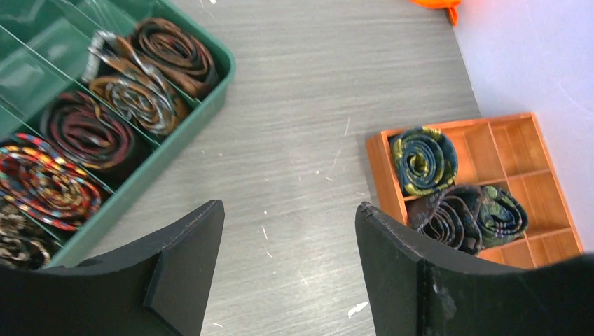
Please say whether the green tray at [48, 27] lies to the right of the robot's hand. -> no
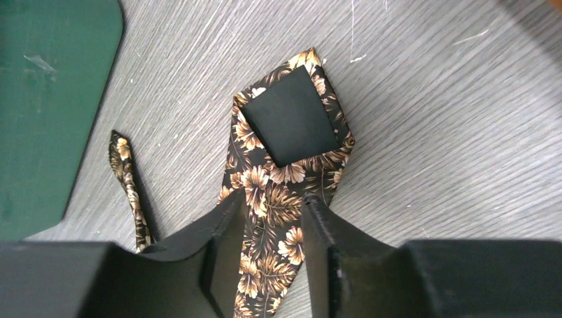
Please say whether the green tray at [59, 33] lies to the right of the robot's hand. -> no
